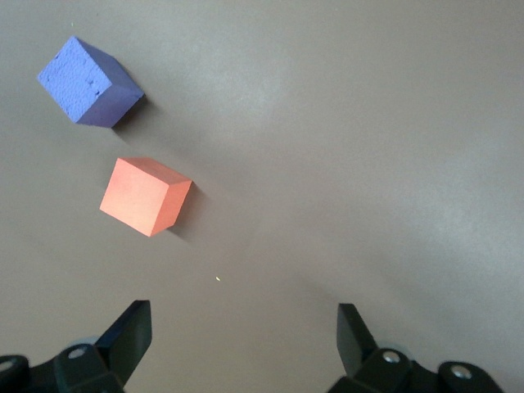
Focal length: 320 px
the purple-blue block at <92, 88> ahead of fingertips along the tool axis:
16 cm
the purple-blue block at <92, 88> lateral offset from the fingertips:
16 cm left
tool-frame up/down offset to the purple-blue block at <92, 88>:
16 cm up
